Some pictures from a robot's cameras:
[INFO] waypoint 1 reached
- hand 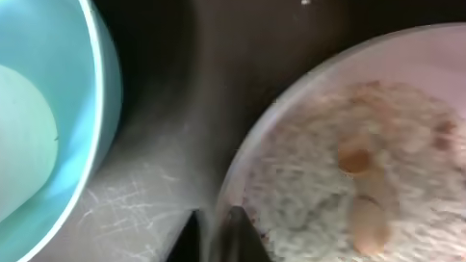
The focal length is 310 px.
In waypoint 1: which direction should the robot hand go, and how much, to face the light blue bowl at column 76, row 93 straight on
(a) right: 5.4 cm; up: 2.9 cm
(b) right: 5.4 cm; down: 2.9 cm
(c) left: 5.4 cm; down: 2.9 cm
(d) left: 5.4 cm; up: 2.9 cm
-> (d)
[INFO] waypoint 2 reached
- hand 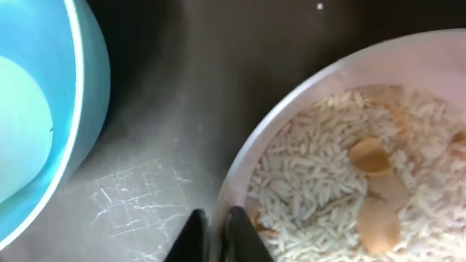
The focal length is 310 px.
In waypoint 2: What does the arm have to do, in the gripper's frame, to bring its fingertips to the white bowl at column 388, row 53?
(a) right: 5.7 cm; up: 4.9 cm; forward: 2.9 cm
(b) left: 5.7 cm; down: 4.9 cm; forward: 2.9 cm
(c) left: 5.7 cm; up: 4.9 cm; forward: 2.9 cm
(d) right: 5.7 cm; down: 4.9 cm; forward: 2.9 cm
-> (a)
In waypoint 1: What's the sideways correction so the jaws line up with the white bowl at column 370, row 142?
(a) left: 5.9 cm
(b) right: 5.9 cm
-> (b)
